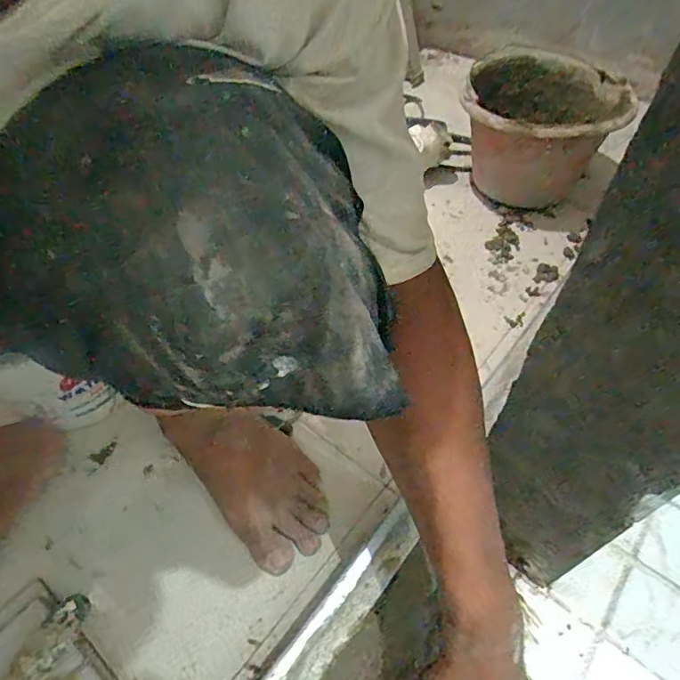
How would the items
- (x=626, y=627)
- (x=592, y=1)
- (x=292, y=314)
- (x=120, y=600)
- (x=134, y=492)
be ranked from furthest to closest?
(x=592, y=1) → (x=134, y=492) → (x=120, y=600) → (x=626, y=627) → (x=292, y=314)

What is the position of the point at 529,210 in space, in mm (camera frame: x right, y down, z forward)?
(313, -214, 849)

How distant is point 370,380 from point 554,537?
0.322 m

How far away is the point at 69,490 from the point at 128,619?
155 mm

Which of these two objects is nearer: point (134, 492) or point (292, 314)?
point (292, 314)

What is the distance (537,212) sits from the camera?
0.837 m

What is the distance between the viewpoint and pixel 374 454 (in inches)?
23.12

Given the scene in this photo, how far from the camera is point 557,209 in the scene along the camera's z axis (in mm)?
827

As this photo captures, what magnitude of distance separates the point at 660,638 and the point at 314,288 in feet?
1.671

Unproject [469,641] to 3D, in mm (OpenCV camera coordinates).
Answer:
(79, 184, 313)

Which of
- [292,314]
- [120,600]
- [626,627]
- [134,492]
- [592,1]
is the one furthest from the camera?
[592,1]

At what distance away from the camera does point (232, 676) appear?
46.8 cm

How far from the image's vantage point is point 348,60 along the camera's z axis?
0.701ft

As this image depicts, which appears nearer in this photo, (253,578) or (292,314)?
(292,314)

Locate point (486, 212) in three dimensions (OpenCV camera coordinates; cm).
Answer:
(23.6, -20.6, 82.6)

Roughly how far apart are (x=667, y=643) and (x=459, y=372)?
35.3 cm

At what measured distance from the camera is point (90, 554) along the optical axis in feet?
1.771

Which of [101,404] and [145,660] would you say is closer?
[145,660]

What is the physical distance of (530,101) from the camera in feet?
2.825

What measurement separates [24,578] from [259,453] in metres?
0.259

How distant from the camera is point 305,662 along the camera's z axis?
0.406m

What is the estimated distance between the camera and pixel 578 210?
795 millimetres

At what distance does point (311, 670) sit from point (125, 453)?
1.063ft
